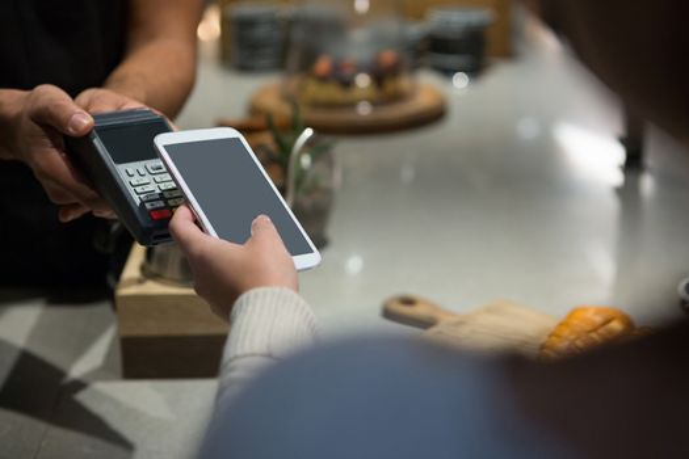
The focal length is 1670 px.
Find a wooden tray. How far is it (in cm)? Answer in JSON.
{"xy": [349, 117], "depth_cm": 245.4}
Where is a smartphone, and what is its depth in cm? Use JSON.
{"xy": [230, 188], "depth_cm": 135.1}
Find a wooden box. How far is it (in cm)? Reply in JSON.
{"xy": [164, 327], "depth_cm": 162.4}
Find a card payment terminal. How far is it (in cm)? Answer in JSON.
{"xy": [129, 171], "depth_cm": 139.9}
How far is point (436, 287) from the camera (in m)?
1.822
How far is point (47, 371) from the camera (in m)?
1.631
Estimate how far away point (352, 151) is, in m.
2.370
